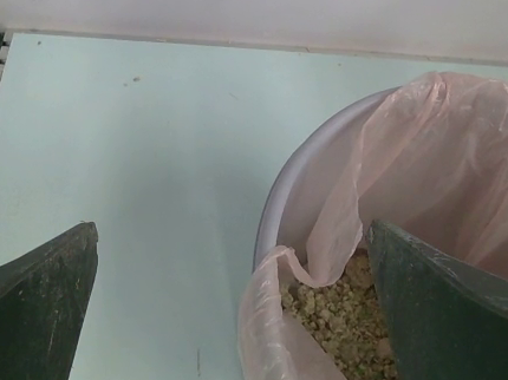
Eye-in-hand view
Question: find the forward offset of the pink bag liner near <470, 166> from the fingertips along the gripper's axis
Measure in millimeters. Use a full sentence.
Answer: The forward offset of the pink bag liner near <470, 166> from the gripper's fingertips along the gripper's axis is 87 millimetres.

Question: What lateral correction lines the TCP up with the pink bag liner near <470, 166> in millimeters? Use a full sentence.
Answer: Lining my fingers up with the pink bag liner near <470, 166> takes a sideways move of 135 millimetres to the right.

